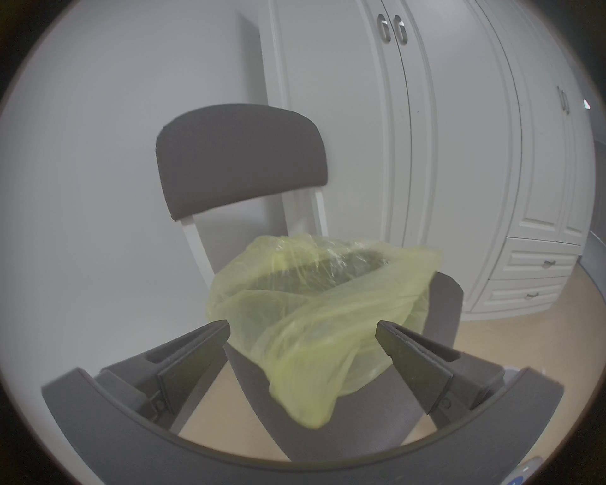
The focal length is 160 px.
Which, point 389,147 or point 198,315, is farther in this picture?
point 198,315

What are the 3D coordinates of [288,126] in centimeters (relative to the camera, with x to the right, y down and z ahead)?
(-3.4, -26.6, 32.2)

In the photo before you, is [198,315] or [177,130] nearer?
[177,130]

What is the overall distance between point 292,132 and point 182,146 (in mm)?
236

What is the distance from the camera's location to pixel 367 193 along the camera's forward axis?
1.450ft

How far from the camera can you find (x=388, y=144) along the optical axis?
36.1 centimetres

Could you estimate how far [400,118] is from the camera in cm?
31.7

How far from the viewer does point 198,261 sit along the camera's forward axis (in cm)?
28.9

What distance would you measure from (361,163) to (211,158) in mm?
368

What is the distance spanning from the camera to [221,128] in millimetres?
241

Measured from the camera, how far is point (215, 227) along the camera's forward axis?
52.9 centimetres

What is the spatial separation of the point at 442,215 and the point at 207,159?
599mm

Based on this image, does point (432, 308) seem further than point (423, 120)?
No

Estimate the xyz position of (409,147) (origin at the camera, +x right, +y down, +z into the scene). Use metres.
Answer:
(0.280, -0.251, 0.345)

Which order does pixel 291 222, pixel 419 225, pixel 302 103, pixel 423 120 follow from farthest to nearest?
pixel 291 222, pixel 419 225, pixel 302 103, pixel 423 120

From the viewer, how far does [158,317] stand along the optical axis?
1.111 feet

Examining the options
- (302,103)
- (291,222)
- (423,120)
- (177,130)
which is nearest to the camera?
(177,130)

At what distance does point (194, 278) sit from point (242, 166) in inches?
15.30

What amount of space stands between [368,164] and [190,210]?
0.435 metres

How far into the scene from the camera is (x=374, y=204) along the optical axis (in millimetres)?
449

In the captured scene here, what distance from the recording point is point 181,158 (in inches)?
8.41

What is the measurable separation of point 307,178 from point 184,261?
1.398 ft

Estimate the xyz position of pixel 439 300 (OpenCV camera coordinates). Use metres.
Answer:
(0.233, 0.097, 0.218)
